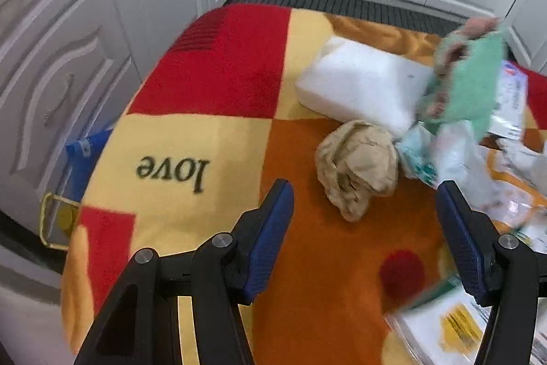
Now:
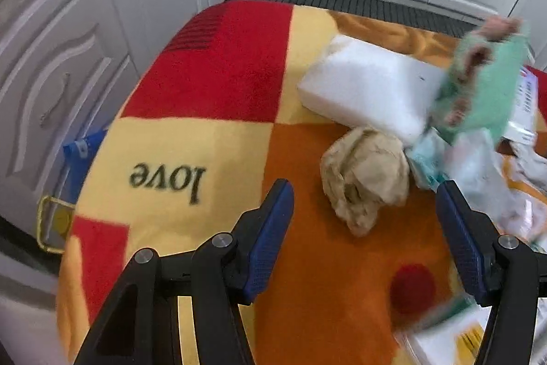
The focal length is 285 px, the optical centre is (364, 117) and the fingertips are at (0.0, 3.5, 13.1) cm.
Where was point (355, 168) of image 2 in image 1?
[347, 158]
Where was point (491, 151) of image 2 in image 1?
[473, 142]
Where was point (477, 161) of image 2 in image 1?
[460, 151]
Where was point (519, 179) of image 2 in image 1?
[503, 171]
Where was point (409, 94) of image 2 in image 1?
[399, 91]
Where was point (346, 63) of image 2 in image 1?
[341, 63]
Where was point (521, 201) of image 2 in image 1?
[505, 191]
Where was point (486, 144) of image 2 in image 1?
[468, 136]
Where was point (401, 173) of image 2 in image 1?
[390, 164]
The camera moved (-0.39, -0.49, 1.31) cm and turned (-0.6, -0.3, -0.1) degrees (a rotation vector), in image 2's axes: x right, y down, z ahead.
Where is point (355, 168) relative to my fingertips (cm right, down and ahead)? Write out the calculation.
Match in image 1: (347, 158)
Lens distortion: small
Without the rotation = (347, 158) rotated by (0.6, 0.3, 0.1) degrees = (348, 155)
Shift in y = 155 - 168 = -13 px
Pixels from centre = 155 - 117 = 38 px
Depth = (focal length * move down - pixels from centre * move ahead) / shift = (285 * (-0.49) - 38 * 1.31) / (-13) = (-139.65 - 49.78) / (-13) = -189.43 / (-13) = 14.6 cm
Right of the camera = (x - centre x) * depth / focal length = (355 - 364) * 14.6 / 285 = -0.5 cm
Down from the camera = (y - centre y) * depth / focal length = (168 - 117) * 14.6 / 285 = 2.6 cm
Offset = (right, down, depth) - fingertips = (-0.5, 2.6, 14.6) - (0.0, 3.5, 13.1) = (-0.5, -0.9, 1.5) cm
Would closing now pinch that exact spot? no
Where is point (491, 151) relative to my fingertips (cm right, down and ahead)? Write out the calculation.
Match in image 1: (473, 142)
Lens distortion: too large to triangulate
Depth by eye ~ 13.1 cm
Right of the camera ~ 6.3 cm
Down from the camera ~ 1.7 cm
Offset = (right, down, depth) - fingertips = (6.3, 1.7, 13.1) - (0.0, 3.5, 13.1) = (6.3, -1.8, 0.0) cm
Would closing now pinch that exact spot? no
